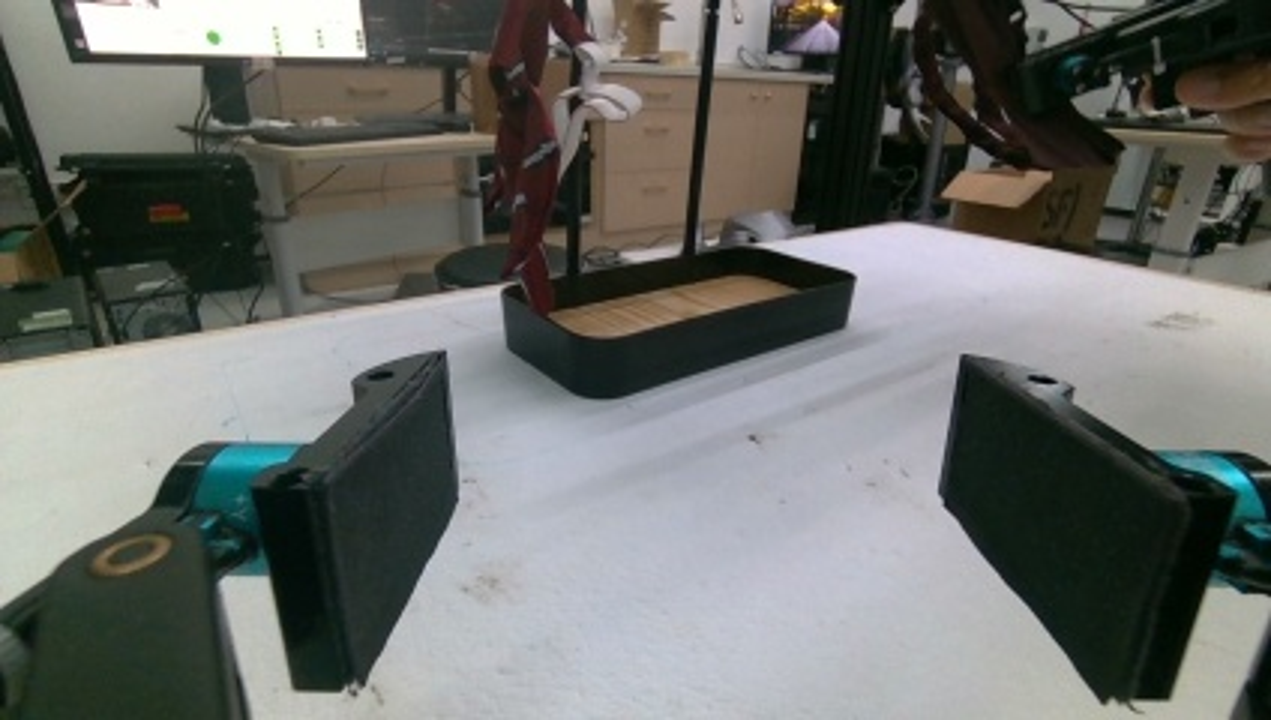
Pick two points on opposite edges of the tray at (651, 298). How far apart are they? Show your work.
Physical size ~ 19.8 cm
Edge pixels: (511, 350), (853, 290)
Apparent size = sqrt((853 - 511)**2 + (350 - 290)**2) = 347 px
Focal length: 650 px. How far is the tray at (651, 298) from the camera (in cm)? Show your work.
Depth = focal length * physical size / apparent size = 650 * 19.8 / 347 = 37.1 cm
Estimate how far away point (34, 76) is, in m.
2.283
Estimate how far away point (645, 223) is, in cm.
334.5
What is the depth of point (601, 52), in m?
0.277
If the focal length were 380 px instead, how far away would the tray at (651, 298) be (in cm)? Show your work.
Depth = focal length * physical size / apparent size = 380 * 19.8 / 347 = 21.7 cm
